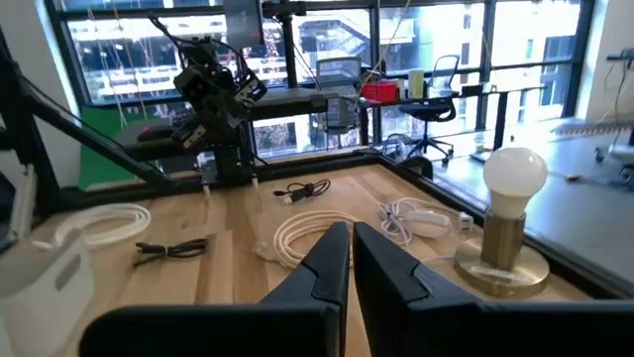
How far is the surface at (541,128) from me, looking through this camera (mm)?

About 4427 millimeters from the camera.

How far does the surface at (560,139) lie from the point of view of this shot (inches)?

The surface at (560,139) sits about 154.6 inches away.

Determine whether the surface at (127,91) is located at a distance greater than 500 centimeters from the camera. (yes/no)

no

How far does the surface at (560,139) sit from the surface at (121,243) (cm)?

Roughly 474.7 centimeters in a straight line.

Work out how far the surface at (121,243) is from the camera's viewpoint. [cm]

I'd say 52.2 centimeters.

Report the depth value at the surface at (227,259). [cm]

Maybe 45.6 centimeters.

